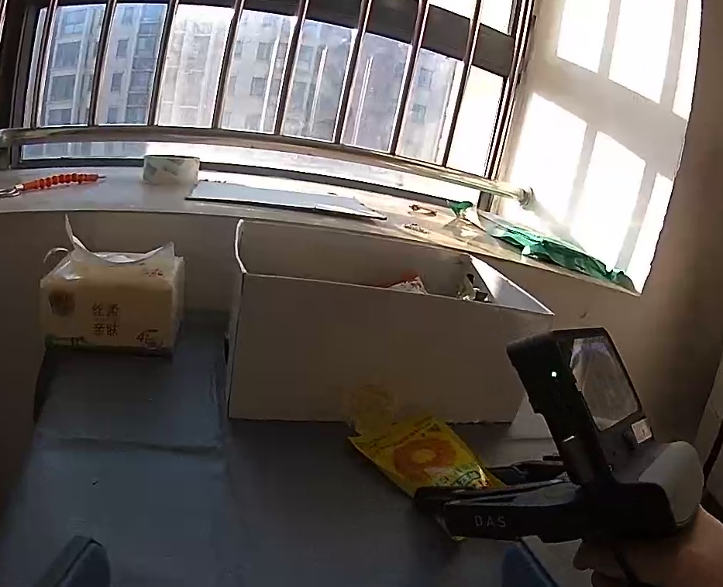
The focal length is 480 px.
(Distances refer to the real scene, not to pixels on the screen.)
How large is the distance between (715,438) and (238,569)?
957mm

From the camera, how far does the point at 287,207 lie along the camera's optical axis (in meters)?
0.65

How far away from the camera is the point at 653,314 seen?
2.683 ft

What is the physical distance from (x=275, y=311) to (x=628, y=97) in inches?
36.03

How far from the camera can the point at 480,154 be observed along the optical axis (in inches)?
45.67

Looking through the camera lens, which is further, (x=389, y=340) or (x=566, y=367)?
(x=389, y=340)

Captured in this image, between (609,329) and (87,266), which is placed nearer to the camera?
(87,266)

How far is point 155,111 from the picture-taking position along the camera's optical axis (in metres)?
0.85

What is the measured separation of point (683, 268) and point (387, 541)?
0.86 m

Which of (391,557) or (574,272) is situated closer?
(391,557)

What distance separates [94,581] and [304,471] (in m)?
0.24

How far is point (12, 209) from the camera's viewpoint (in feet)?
1.49

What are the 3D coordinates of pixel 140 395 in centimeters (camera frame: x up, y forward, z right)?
(-7.8, 35.5, -18.1)

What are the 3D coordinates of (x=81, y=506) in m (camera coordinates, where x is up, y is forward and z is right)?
(-0.121, 0.229, -0.168)

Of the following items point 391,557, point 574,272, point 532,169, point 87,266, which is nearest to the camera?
point 391,557

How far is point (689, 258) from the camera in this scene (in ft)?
2.62

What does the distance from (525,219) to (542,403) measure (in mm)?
1007

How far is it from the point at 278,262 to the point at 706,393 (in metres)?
1.11

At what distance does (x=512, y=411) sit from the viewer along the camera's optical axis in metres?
0.45

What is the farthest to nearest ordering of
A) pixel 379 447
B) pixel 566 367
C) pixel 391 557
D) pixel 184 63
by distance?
pixel 184 63, pixel 379 447, pixel 391 557, pixel 566 367

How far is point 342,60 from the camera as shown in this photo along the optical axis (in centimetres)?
94.0

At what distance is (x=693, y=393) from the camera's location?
0.96 metres

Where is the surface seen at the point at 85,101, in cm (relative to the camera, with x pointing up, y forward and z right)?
(43.3, 81.2, -53.9)
